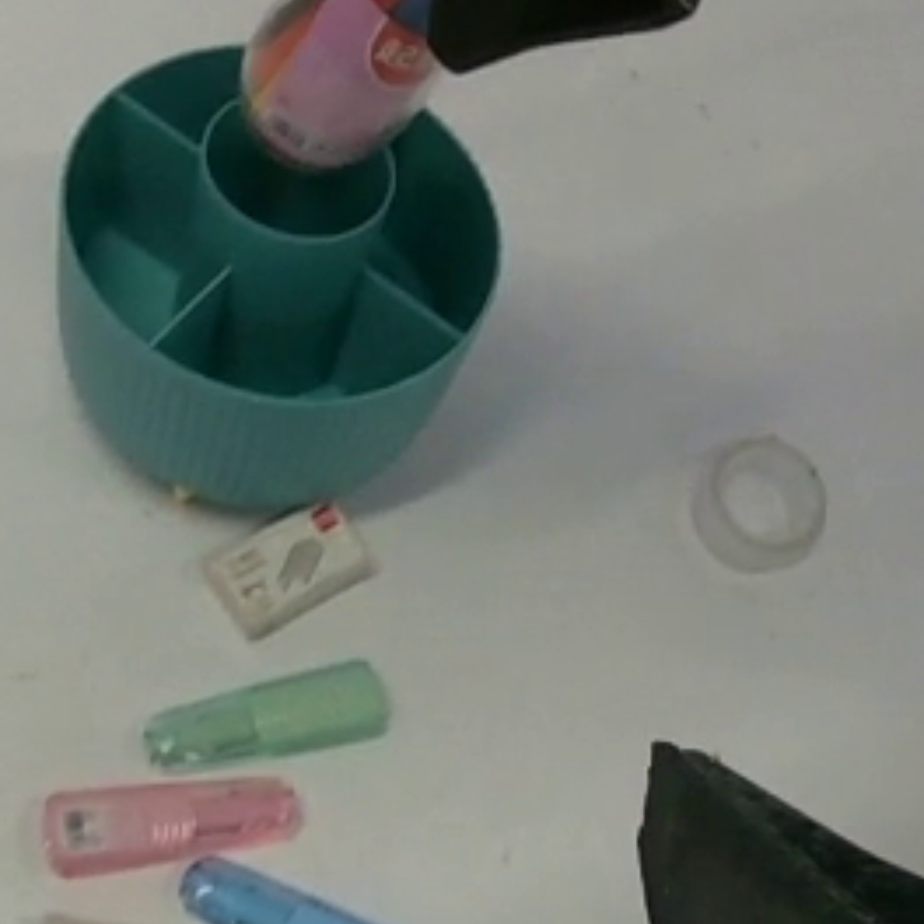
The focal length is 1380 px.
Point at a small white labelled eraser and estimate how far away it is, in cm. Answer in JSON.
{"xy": [302, 561], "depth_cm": 49.2}
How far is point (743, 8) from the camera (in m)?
0.672
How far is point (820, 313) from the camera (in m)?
0.603
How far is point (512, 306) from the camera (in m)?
0.573
